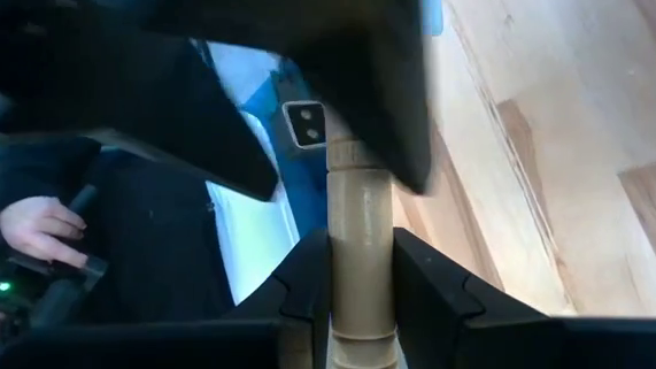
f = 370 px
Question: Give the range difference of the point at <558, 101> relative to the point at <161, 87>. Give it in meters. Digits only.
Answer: 0.110

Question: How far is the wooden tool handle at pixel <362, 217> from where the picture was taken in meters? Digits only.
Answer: 0.090

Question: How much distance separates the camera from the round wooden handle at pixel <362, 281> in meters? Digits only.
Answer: 0.089

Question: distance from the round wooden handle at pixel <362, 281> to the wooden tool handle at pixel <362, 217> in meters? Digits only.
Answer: 0.015

